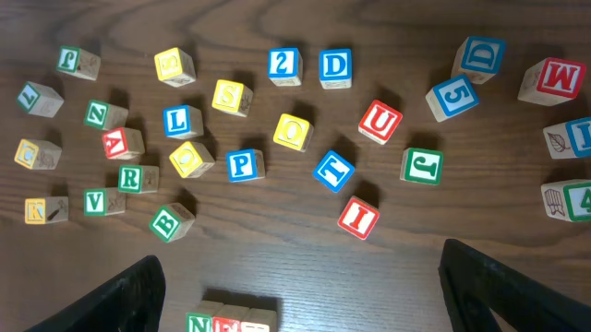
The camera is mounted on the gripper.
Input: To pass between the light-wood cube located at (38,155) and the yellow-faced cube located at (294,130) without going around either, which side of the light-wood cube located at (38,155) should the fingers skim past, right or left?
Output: Right.
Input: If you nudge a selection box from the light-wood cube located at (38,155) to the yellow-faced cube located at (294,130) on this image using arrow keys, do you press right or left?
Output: Right.
